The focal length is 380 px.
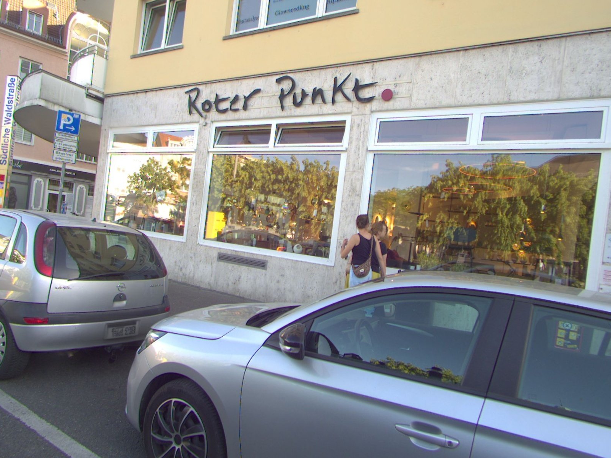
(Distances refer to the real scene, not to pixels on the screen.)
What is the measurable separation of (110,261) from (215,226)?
4.70 m

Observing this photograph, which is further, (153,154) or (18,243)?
(153,154)

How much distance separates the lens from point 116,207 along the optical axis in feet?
33.2

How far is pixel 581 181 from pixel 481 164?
116 inches

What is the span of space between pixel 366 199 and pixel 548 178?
8.39 metres

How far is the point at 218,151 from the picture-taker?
26.3 feet

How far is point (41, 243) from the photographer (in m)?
3.16

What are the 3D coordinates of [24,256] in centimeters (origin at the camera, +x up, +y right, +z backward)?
(-23, -244, -315)

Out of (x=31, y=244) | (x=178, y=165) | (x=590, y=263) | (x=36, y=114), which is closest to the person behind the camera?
(x=31, y=244)

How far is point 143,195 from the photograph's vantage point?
11.0 meters

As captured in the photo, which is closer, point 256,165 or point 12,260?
point 12,260

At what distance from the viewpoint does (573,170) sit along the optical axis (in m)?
8.76

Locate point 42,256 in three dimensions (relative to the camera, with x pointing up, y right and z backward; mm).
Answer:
(-227, -2262, -3123)

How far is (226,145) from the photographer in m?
7.97

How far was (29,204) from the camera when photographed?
2308 cm

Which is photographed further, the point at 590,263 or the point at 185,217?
the point at 185,217

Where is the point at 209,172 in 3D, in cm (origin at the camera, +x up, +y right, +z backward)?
(118, -211, -817)

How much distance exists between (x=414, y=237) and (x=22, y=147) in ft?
79.6

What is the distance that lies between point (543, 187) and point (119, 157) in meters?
12.6

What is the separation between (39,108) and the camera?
9042mm

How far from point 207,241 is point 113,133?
14.4ft

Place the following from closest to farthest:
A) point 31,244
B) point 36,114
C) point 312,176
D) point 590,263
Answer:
point 31,244
point 590,263
point 36,114
point 312,176

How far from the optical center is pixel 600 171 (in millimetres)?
6189
